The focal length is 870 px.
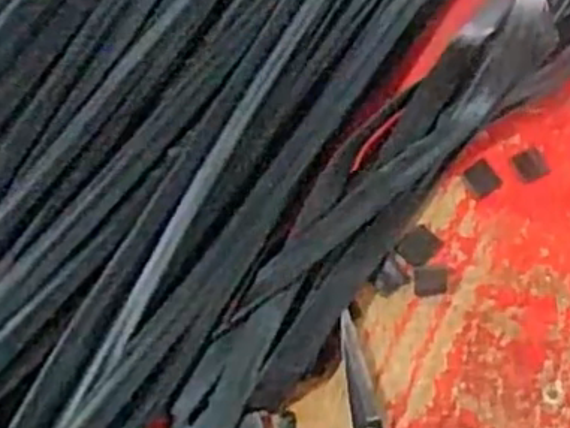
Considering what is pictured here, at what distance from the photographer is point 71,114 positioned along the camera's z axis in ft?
2.40

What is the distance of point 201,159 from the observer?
0.71m

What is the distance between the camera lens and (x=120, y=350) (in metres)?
0.65

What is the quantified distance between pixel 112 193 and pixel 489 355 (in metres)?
0.31

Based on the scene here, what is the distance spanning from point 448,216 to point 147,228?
23.0cm

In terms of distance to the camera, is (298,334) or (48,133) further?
(48,133)

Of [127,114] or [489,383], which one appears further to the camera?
[127,114]

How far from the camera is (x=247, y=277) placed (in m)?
0.67

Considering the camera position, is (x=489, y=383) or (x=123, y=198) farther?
(x=123, y=198)

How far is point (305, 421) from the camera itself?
2.100ft

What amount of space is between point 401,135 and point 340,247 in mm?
108

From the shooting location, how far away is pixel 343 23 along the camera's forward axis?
0.75 meters

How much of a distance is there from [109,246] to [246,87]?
167mm

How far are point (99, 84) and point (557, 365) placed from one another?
429 millimetres

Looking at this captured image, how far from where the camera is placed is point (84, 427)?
642 millimetres

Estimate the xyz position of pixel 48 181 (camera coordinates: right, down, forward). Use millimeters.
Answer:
(-176, -26, 710)

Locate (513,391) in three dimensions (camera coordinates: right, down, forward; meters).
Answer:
(0.166, 0.130, 0.621)

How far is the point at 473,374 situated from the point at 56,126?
380 mm

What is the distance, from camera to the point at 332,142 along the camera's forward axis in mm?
714

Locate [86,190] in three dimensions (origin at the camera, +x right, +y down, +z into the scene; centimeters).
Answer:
(-14.8, -1.9, 70.4)

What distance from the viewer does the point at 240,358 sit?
25.78 inches
